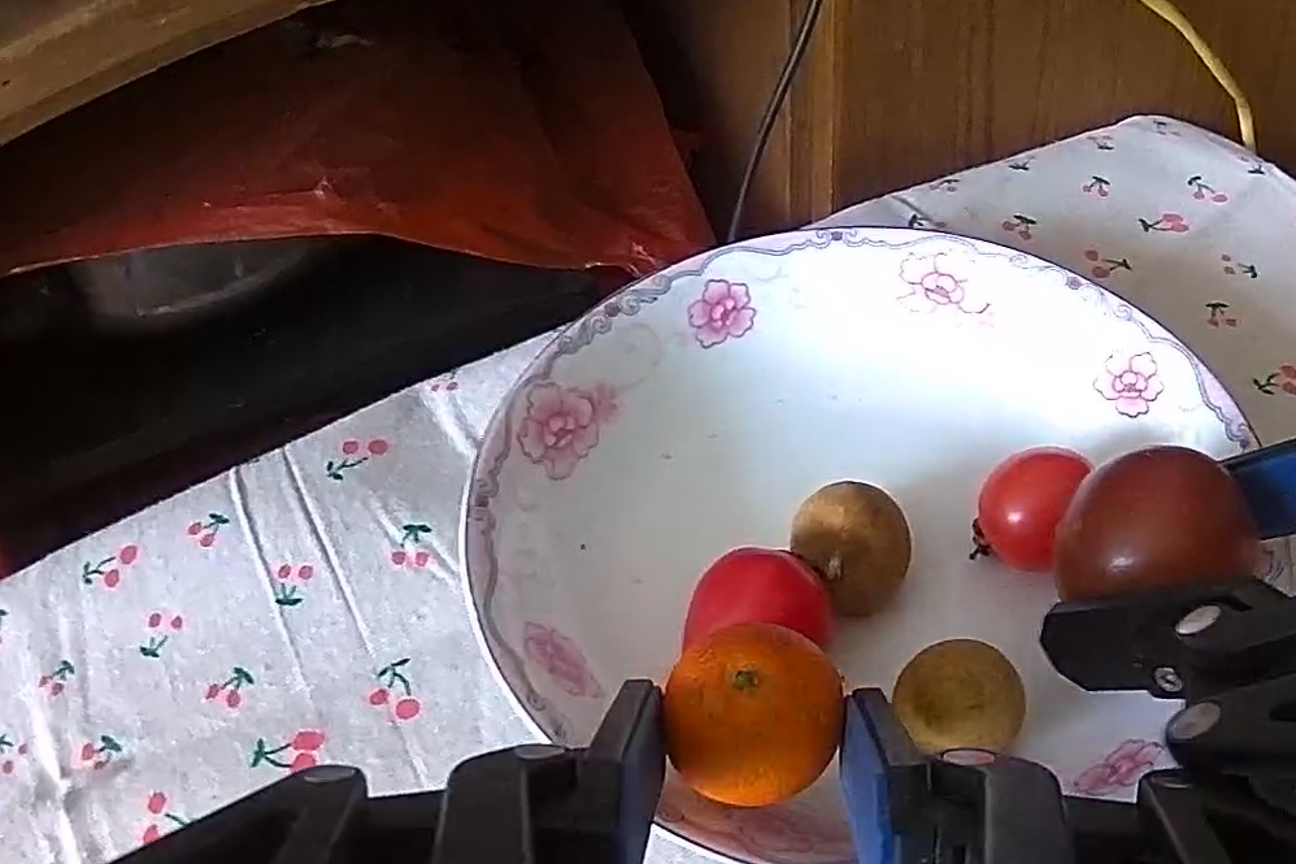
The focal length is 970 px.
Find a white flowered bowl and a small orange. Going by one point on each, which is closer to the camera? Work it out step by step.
White flowered bowl: at (670, 433), depth: about 24.9 cm
Small orange: at (749, 708), depth: about 14.5 cm
Compare the depths: 14.5 < 24.9
Closer: small orange
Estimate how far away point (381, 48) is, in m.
0.325
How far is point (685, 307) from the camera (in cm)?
25.9
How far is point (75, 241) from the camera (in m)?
0.269
